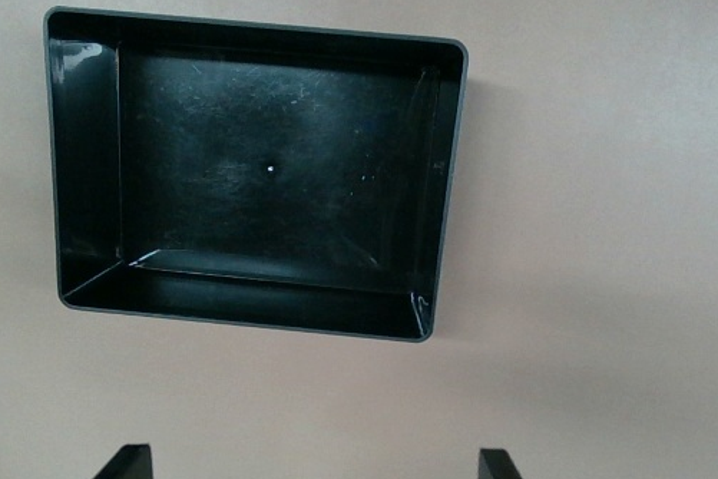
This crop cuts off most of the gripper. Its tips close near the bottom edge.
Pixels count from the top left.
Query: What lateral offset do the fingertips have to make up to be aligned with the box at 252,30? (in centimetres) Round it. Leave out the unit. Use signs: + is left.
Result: +7
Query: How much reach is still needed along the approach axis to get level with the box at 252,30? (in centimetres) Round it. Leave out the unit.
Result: 29
